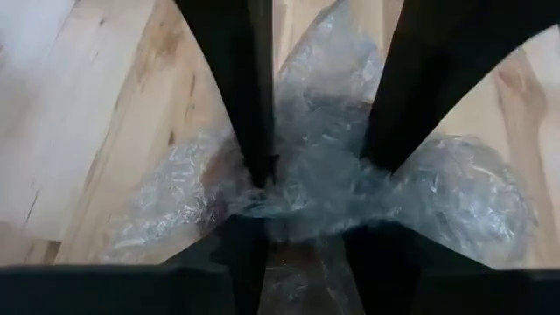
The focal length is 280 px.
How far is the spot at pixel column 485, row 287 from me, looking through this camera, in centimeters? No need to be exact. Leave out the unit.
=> 4
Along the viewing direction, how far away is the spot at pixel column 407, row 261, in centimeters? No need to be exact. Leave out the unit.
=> 6
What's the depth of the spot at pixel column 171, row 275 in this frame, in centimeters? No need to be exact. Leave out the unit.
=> 3
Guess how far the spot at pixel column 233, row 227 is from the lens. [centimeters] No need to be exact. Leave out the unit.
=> 8
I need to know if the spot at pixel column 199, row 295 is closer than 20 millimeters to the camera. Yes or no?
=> No
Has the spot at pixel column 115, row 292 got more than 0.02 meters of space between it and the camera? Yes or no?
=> Yes
